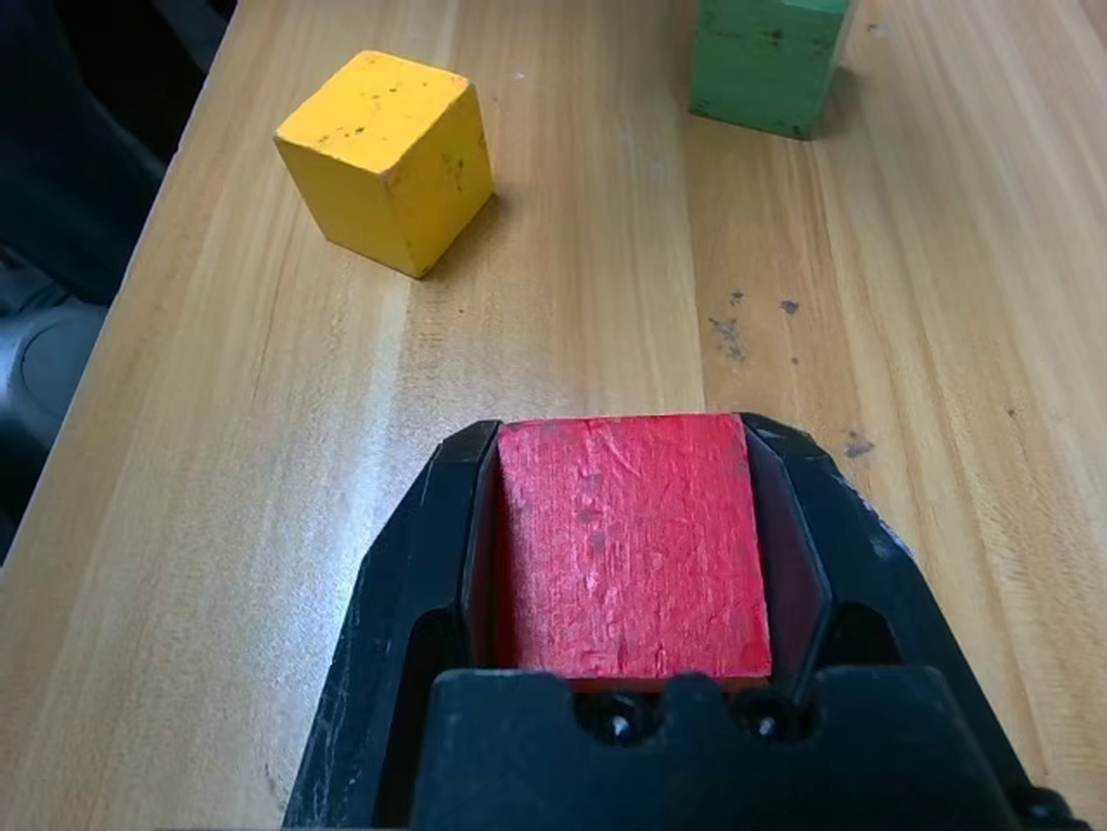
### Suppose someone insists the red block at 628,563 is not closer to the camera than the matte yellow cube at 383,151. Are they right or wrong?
wrong

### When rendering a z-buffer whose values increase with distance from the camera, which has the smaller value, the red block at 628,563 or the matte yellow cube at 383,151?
the red block

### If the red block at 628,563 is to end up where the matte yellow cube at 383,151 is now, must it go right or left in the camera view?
left

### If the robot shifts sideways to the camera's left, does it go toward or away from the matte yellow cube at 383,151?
toward

